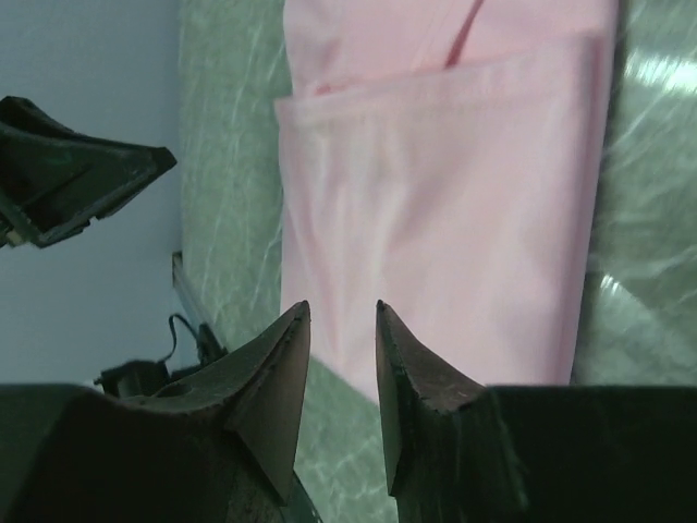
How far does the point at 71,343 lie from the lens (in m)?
0.77

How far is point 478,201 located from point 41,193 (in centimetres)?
26.0

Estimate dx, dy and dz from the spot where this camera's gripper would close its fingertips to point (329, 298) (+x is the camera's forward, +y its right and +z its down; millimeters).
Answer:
(164, -15, 10)

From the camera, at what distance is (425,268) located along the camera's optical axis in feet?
0.76

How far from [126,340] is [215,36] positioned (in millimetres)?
615

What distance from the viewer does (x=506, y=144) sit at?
0.18 meters

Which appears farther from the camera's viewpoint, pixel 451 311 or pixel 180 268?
pixel 180 268

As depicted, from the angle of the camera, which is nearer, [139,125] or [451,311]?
[451,311]

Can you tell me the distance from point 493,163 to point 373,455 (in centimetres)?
23.1

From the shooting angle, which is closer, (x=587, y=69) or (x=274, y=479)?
(x=274, y=479)

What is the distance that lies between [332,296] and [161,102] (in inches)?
20.42

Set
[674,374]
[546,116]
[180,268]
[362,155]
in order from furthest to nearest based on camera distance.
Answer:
[180,268] > [362,155] > [546,116] > [674,374]

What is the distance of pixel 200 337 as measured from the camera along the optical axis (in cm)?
66.0

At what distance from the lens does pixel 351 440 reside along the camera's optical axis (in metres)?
0.34

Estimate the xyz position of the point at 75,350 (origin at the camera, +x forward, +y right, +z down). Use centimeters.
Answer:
(77.8, -51.6, 16.7)

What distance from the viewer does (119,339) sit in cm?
81.7

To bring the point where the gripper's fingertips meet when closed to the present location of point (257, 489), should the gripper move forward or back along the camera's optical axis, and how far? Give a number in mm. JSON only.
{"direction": "back", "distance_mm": 75}

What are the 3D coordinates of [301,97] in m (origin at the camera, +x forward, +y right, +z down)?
(0.311, -0.041, -0.118)

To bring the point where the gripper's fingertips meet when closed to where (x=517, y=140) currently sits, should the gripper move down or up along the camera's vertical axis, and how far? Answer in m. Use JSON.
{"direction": "up", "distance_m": 0.068}

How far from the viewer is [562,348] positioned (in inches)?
6.93

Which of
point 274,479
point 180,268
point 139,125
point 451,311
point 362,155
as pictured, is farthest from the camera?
point 180,268

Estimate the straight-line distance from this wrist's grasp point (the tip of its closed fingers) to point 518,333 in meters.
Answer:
0.09

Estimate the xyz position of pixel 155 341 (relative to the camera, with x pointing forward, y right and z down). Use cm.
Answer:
(86.4, -40.9, 16.7)

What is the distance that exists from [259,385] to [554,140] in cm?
14.6

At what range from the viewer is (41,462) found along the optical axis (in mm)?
30

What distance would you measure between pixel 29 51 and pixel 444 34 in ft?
1.97

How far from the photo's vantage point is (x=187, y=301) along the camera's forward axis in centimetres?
73.7
